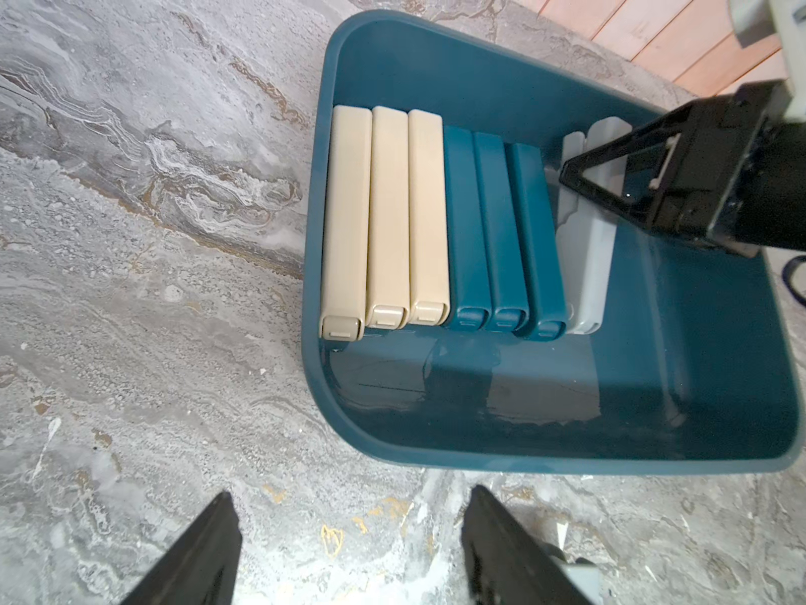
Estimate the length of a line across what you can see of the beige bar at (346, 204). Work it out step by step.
Actual size ≈ 13.9 cm
Edges: (341, 340), (351, 107)
Size in the image = √((351 - 341)² + (340 - 107)²) = 233 px
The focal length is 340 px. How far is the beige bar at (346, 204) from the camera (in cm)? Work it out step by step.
Depth = focal length × actual size / size in the image = 340 × 13.9 / 233 = 20.3 cm
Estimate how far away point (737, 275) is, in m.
0.262
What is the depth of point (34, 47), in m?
0.216
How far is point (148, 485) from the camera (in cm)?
18.0
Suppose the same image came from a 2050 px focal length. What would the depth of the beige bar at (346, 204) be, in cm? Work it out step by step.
Depth = focal length × actual size / size in the image = 2050 × 13.9 / 233 = 122.3 cm
